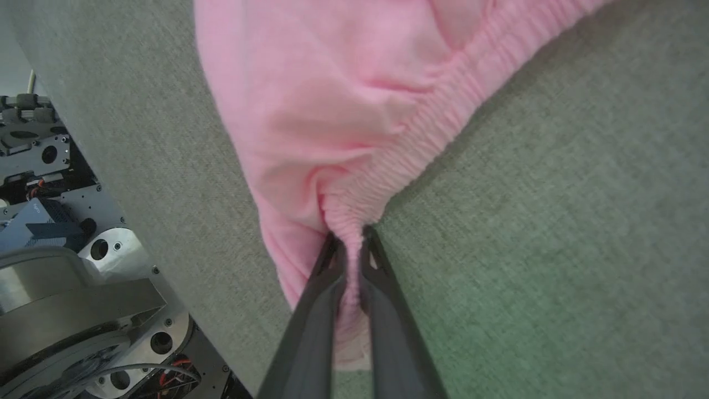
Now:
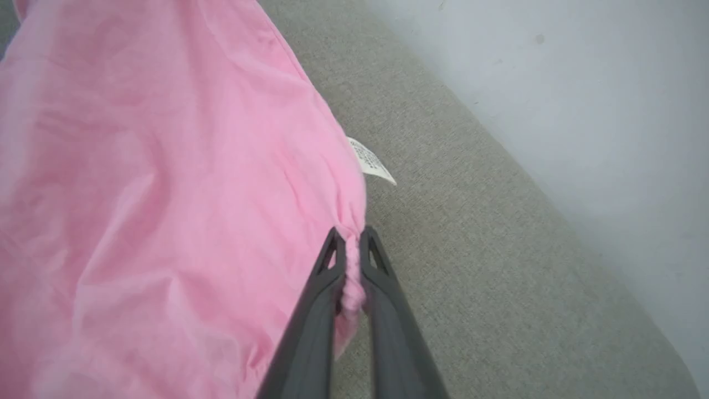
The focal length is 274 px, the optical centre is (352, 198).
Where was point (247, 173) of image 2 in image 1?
out of view
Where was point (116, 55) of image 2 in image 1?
out of view
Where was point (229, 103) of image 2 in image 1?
out of view
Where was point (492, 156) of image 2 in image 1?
out of view
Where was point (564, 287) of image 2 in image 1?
out of view
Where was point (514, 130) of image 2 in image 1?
out of view
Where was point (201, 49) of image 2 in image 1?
out of view
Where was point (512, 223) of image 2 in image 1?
out of view
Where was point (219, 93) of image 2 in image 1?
out of view
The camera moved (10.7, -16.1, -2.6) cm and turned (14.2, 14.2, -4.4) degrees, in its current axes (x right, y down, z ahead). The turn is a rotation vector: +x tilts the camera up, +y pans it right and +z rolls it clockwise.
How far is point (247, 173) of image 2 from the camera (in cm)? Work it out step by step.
In image 1: out of view, so can't triangulate
Depth: about 17.1 cm
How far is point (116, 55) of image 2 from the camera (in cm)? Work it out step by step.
In image 1: out of view, so can't triangulate
Depth: about 17.3 cm
